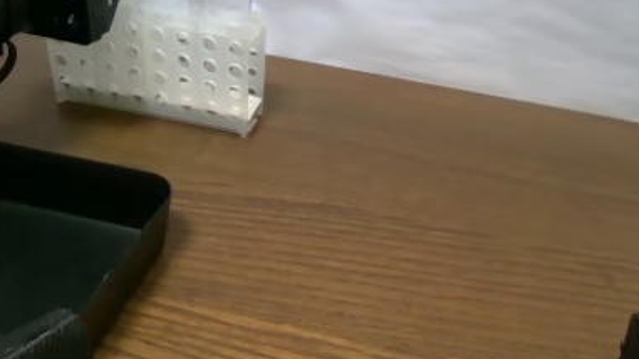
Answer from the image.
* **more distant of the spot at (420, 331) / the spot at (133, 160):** spot at (133, 160)
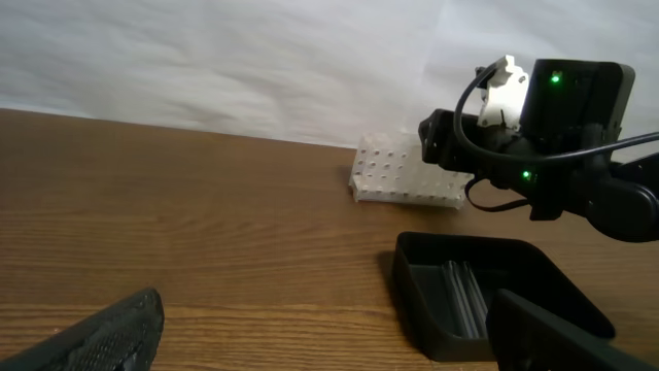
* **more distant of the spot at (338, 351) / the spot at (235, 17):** spot at (235, 17)
